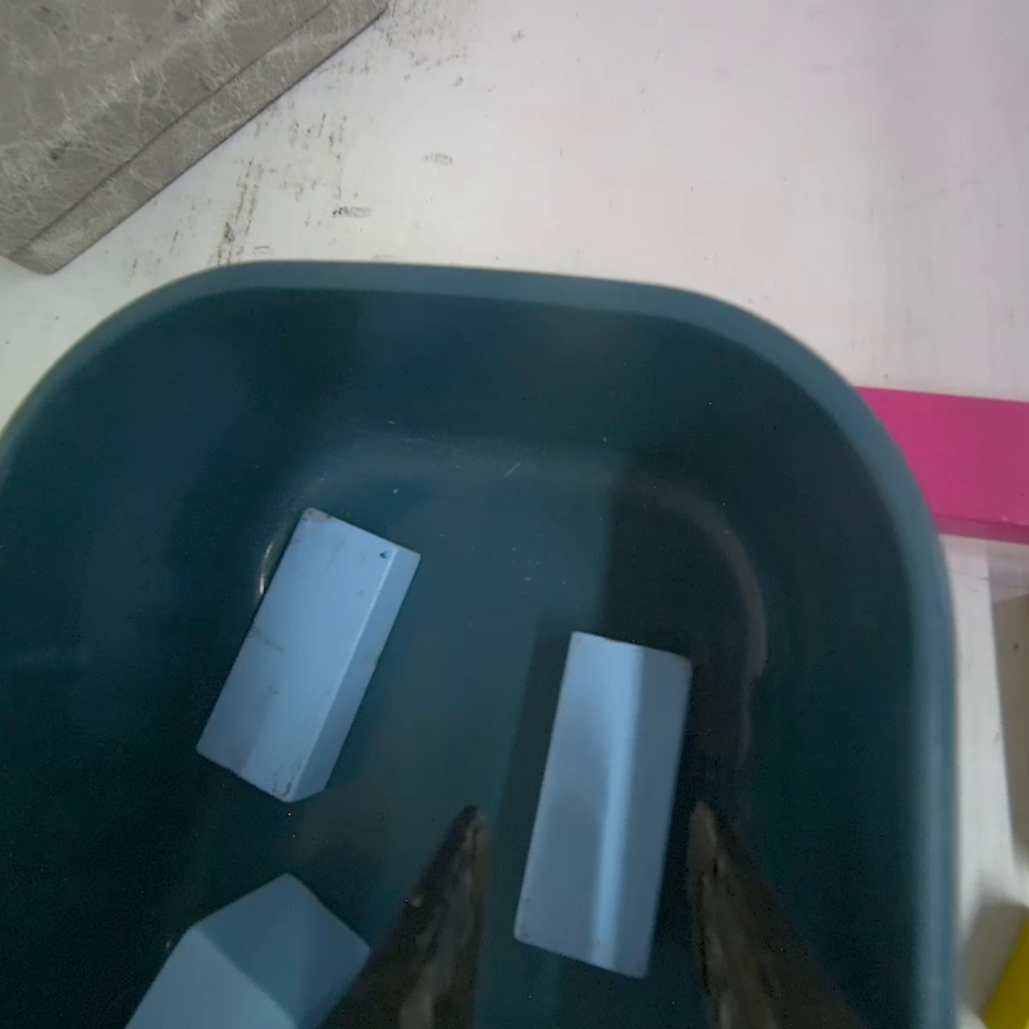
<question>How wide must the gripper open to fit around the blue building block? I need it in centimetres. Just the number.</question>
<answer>2.9</answer>
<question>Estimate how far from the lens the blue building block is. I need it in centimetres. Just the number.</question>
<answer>12.5</answer>
